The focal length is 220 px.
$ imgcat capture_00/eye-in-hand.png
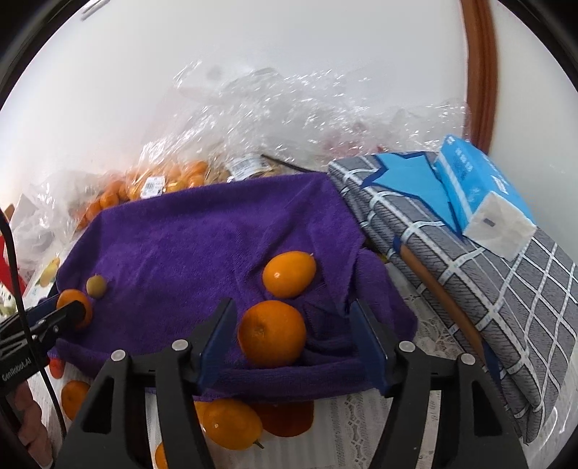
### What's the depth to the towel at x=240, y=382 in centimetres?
The towel at x=240, y=382 is at a depth of 9.2 cm.

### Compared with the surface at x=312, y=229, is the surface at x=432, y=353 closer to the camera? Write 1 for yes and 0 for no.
1

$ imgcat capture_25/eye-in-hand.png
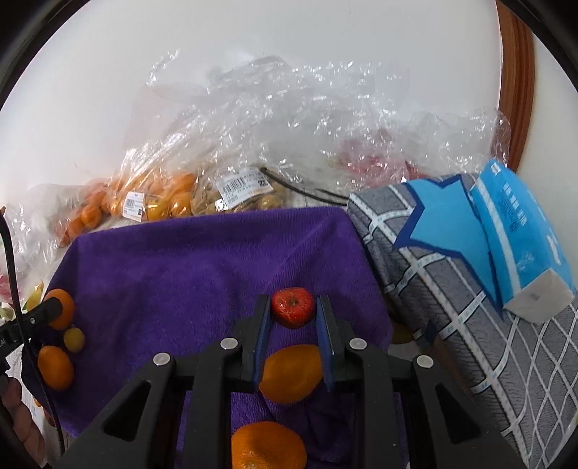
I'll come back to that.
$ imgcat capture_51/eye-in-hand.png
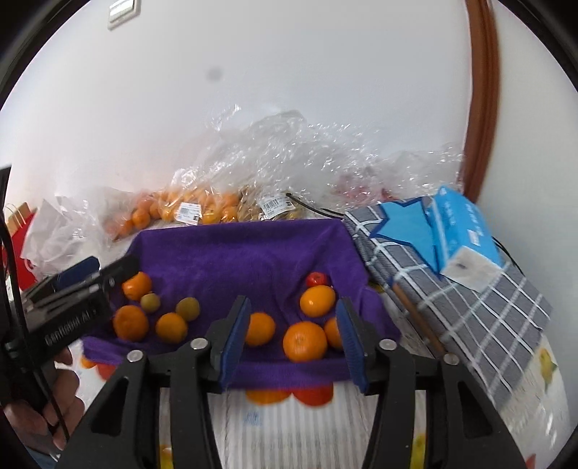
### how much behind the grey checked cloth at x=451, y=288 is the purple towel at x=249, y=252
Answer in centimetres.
The distance from the camera to the purple towel at x=249, y=252 exceeds that to the grey checked cloth at x=451, y=288 by 8.7 cm.

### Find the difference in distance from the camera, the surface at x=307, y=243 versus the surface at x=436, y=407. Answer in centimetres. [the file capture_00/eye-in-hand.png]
From the viewpoint, the surface at x=307, y=243 is farther than the surface at x=436, y=407 by approximately 10.9 cm.

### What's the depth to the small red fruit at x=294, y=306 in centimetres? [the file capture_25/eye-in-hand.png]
The z-distance from the camera to the small red fruit at x=294, y=306 is 10.9 cm.

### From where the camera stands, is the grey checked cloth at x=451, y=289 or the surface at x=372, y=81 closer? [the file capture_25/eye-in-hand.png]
Comparing the grey checked cloth at x=451, y=289 and the surface at x=372, y=81, the smaller distance from the camera belongs to the grey checked cloth at x=451, y=289.

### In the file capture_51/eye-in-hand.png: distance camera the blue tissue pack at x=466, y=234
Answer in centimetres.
The blue tissue pack at x=466, y=234 sits 21.2 cm from the camera.

